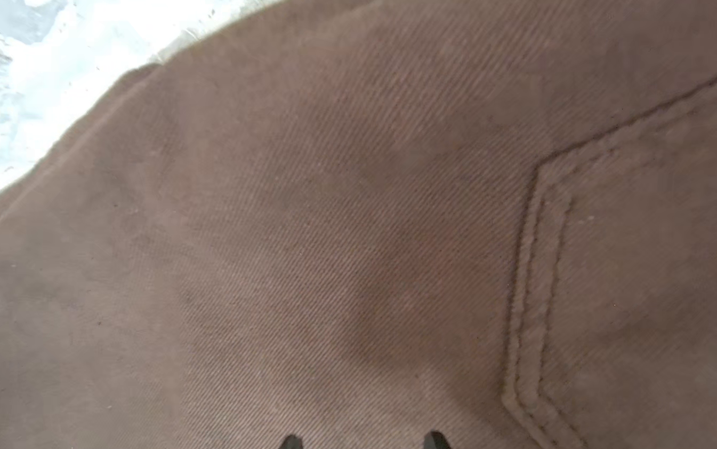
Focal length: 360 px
**The spot at pixel (x=651, y=190) or the spot at pixel (x=103, y=188), which one's closer? Format: JSON**
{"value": "spot at pixel (x=651, y=190)"}

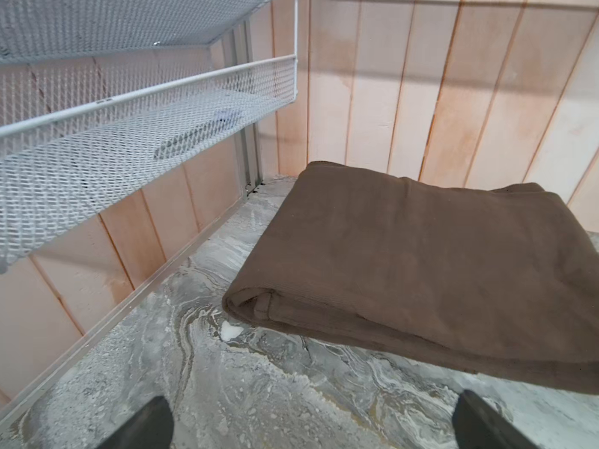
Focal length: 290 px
**The spot at pixel (x=40, y=91) or the spot at pixel (x=293, y=111), which one's closer? Format: JSON**
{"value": "spot at pixel (x=40, y=91)"}

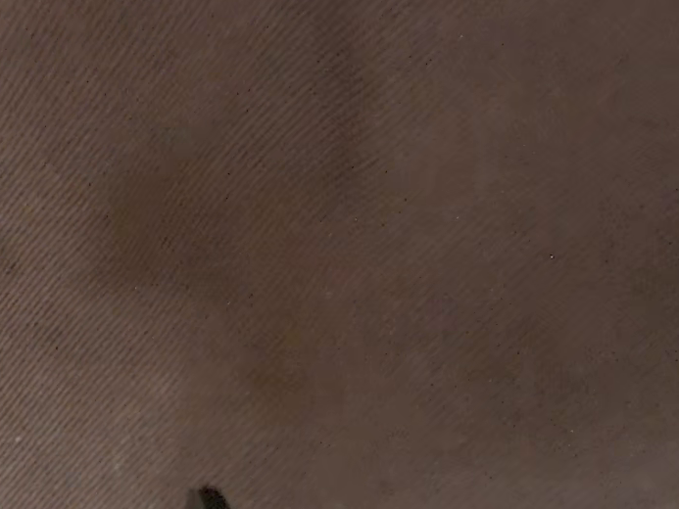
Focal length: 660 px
**The spot at pixel (x=471, y=445) or the spot at pixel (x=55, y=130), which one's closer? Format: JSON**
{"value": "spot at pixel (x=55, y=130)"}

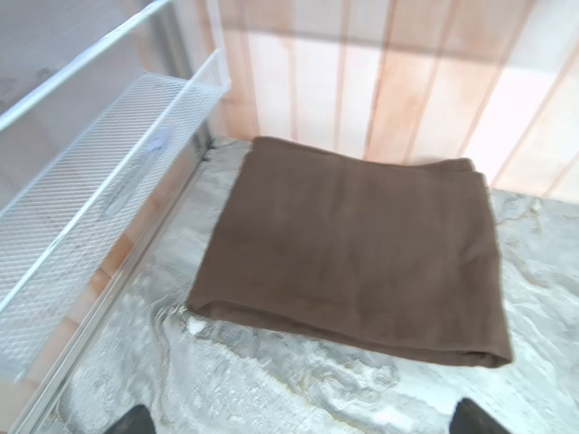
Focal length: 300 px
**The spot at pixel (x=393, y=379) or the spot at pixel (x=507, y=349), which one's closer? Format: JSON**
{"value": "spot at pixel (x=507, y=349)"}

